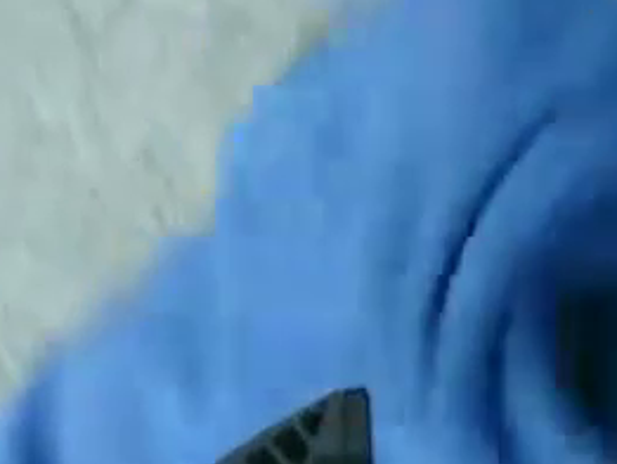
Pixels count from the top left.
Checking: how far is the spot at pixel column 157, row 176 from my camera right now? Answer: 11.9 in
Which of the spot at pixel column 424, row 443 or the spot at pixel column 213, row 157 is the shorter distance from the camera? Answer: The spot at pixel column 424, row 443
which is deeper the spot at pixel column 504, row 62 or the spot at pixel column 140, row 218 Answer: The spot at pixel column 140, row 218
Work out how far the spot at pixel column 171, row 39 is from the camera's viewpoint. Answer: 12.1 in
